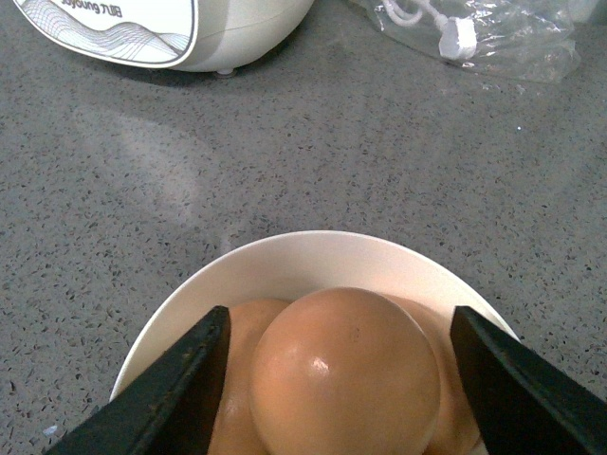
is pixel (203, 231) more distant from the lens than pixel (582, 21) No
Pixel (355, 152) — depth? Roughly is fine. Use a full sentence. The z-distance from the camera to pixel (355, 152) is 0.24m.
I need the actual distance from pixel (203, 231) to pixel (8, 298), not the on-screen one. Roughly is fine. Use a full sentence. The distance separating pixel (203, 231) and pixel (8, 298) is roughly 0.09m.
How far away from the viewer does pixel (108, 197) sit? Roughly is fine. Use a full sentence. The z-distance from the camera to pixel (108, 197) is 0.20m.
